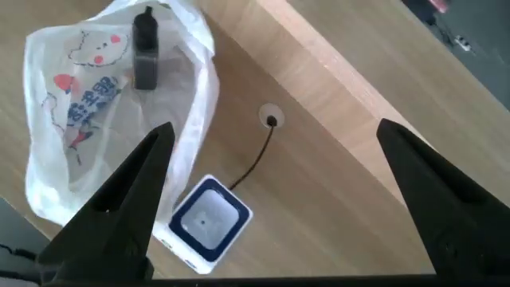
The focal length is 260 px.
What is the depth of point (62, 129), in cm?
33.8
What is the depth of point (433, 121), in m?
0.301
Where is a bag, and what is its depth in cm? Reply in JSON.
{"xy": [71, 143], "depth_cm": 38.2}
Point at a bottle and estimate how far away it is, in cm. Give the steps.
Location: (144, 48)
Edges: (134, 48), (158, 47)
Span in pixels = sqrt((158 - 134)^2 + (48 - 47)^2) = 24 px
Actual span: about 3.2 cm
Depth = focal length * actual span / span in pixels = 260 * 3.2 / 24 = 34.7 cm
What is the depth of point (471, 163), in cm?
30.2
